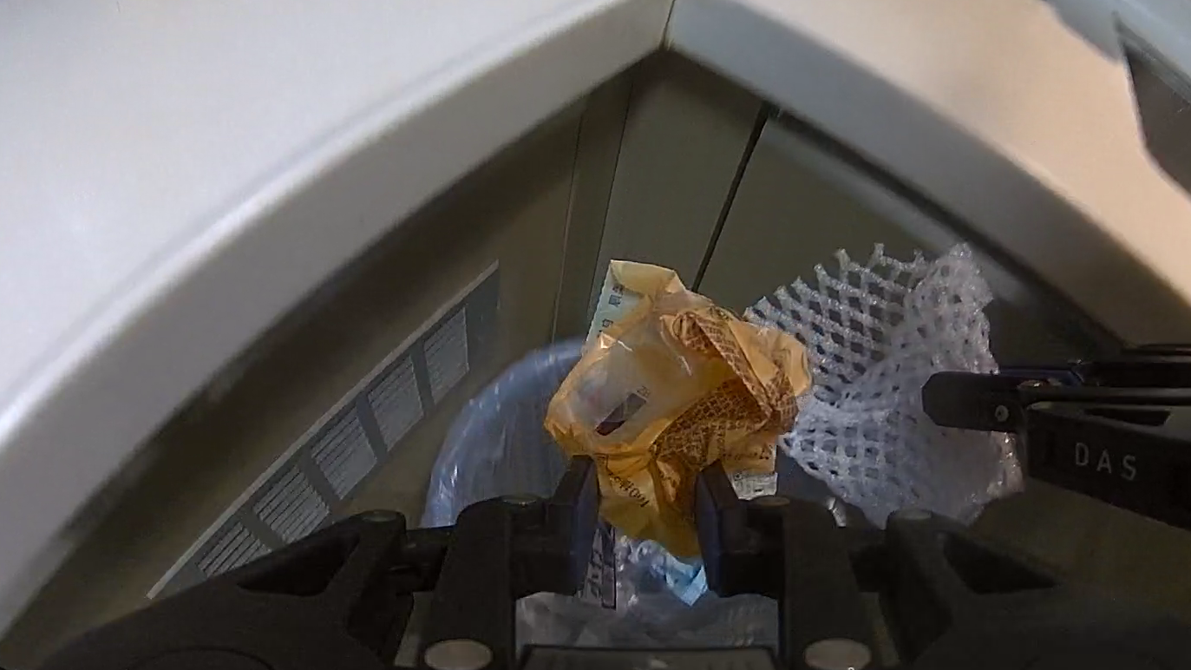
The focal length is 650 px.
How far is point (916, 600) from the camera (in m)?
0.076
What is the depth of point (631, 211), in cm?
39.0
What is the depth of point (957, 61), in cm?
25.4
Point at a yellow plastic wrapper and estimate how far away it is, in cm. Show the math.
Location: (677, 385)
Edge pixels: (621, 529), (718, 306)
Span in pixels = √((718 - 621)² + (529 - 306)²) = 243 px
Actual span ≈ 6.1 cm
Depth = focal length × actual span / span in pixels = 650 × 6.1 / 243 = 16.3 cm
